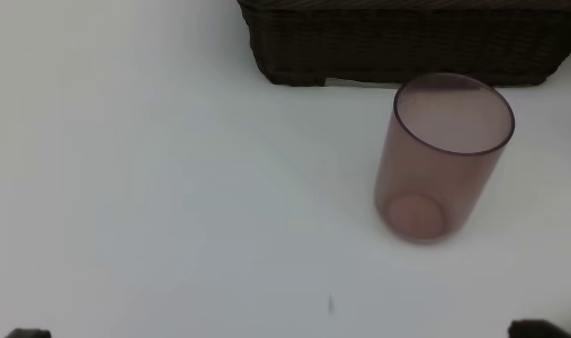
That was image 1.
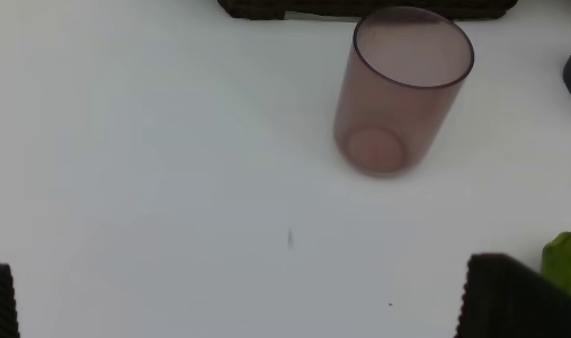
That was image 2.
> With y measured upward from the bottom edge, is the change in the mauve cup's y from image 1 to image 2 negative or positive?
Positive.
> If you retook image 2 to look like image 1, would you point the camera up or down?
Up.
